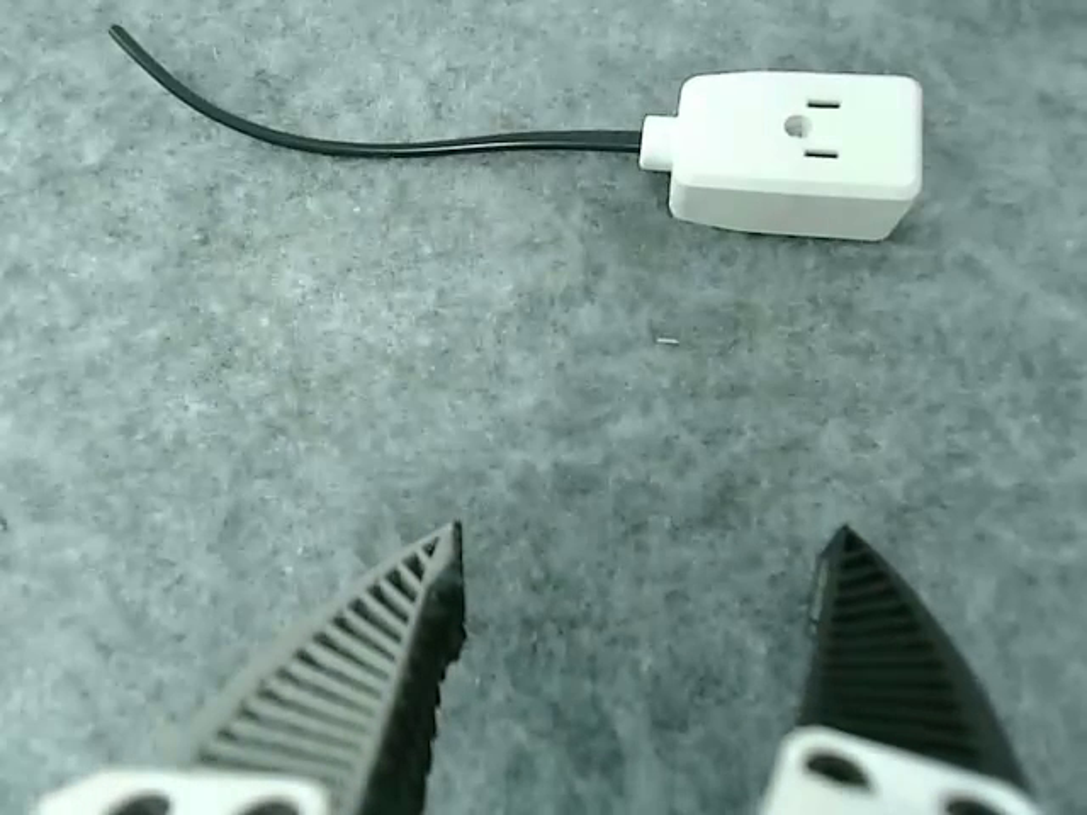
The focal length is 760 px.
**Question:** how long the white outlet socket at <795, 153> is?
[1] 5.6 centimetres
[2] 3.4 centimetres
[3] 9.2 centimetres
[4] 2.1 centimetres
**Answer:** 1

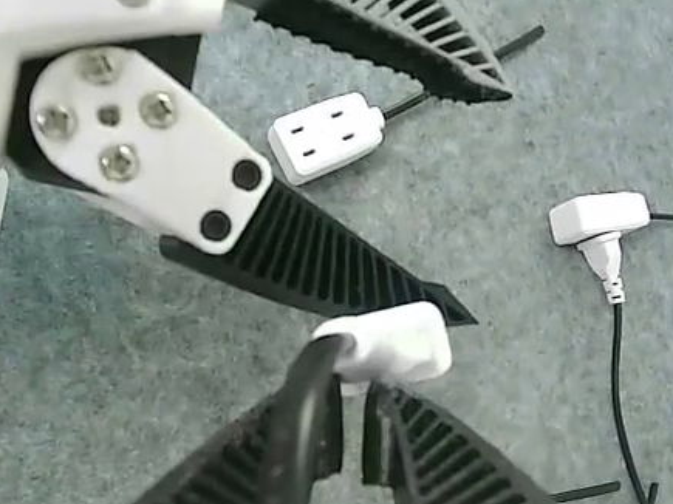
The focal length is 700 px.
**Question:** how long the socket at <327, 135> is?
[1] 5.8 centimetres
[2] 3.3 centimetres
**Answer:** 1

